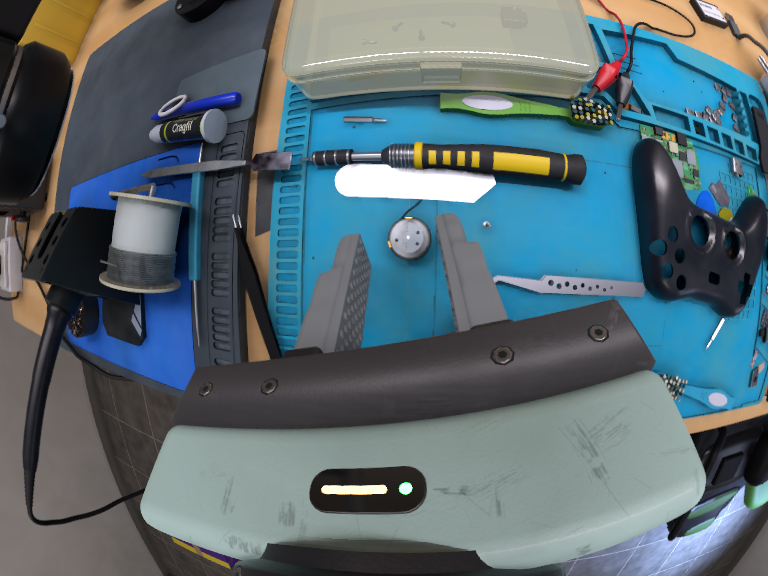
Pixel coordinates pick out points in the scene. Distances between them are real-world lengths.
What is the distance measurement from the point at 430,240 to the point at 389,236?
2.3 centimetres

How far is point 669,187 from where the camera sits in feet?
0.437

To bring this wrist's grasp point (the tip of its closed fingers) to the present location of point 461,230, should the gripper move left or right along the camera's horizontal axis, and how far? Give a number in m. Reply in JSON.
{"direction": "right", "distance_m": 0.023}

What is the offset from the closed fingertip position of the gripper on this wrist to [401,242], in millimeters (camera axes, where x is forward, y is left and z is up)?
(24, -1, 3)

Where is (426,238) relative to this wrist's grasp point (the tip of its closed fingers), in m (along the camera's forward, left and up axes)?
(0.022, -0.015, 0.005)

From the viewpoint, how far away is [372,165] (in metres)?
0.187

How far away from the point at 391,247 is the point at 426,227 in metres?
0.022

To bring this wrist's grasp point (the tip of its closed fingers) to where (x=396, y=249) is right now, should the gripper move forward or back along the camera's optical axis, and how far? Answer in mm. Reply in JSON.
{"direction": "forward", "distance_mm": 25}

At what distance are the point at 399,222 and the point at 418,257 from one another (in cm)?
2.2

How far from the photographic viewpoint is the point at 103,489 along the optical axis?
1.221 meters

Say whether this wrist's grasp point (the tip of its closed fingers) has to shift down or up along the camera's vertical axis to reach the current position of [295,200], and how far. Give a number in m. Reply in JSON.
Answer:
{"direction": "up", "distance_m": 0.035}

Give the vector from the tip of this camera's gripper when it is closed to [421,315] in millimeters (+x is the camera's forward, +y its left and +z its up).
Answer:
(40, -14, -38)

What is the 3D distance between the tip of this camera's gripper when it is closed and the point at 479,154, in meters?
0.068

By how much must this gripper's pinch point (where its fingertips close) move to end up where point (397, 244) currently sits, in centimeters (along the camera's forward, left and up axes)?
(2.5, 0.1, 0.2)

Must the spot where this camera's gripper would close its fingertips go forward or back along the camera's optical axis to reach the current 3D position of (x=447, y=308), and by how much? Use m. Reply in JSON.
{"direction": "forward", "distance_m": 0.036}

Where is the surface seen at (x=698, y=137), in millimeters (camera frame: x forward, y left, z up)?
(134, -229, 110)

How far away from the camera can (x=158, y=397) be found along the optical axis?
120.4 centimetres

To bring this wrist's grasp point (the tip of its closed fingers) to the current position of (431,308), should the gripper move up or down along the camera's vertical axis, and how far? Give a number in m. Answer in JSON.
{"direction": "down", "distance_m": 0.034}

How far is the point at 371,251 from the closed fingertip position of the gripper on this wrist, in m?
0.045

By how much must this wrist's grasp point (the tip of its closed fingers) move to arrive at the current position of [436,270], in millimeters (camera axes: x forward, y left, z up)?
(35, -22, -12)
